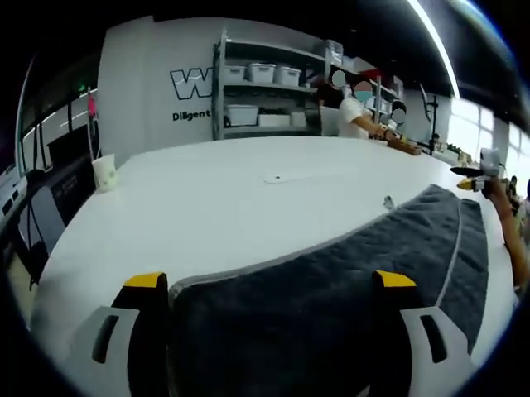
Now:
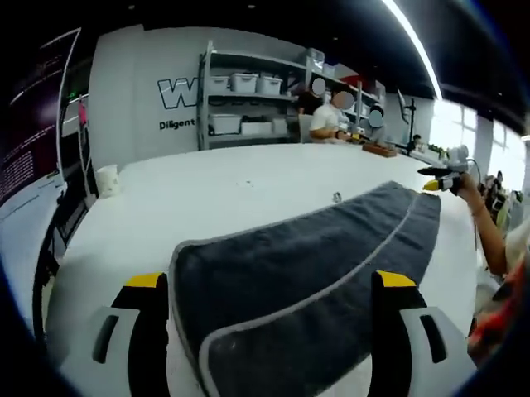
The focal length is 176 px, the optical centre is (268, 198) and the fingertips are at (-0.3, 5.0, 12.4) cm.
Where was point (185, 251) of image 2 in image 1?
[187, 293]
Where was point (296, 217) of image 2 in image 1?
[349, 234]
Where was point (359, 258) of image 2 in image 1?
[435, 291]
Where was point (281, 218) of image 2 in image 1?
[330, 233]
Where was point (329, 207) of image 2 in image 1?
[384, 216]
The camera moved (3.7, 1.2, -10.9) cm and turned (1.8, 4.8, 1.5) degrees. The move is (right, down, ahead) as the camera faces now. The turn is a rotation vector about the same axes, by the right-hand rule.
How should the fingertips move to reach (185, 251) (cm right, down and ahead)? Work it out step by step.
Same point in image 1: (187, 293)
Lens distortion: too large to triangulate
Depth by eye ≈ 21.3 cm
Right of the camera ≈ -11.2 cm
Down from the camera ≈ 7.1 cm
Offset = (right, down, depth) − fingertips = (-11.2, 7.1, 21.3) − (-0.3, 5.0, 12.4) = (-10.9, 2.1, 8.9) cm
Between the fingers? no
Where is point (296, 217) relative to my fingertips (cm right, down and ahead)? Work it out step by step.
Same point in image 1: (349, 234)
Lens distortion: too large to triangulate
Depth by eye ≈ 31.8 cm
Right of the camera = (x − centre x) × depth ÷ focal length = (296 − 268) × 31.8 ÷ 176 = 5.1 cm
Down from the camera = (y − centre y) × depth ÷ focal length = (217 − 198) × 31.8 ÷ 176 = 3.4 cm
Offset = (right, down, depth) − fingertips = (5.1, 3.4, 31.8) − (-0.3, 5.0, 12.4) = (5.4, -1.6, 19.4) cm
Between the fingers? no
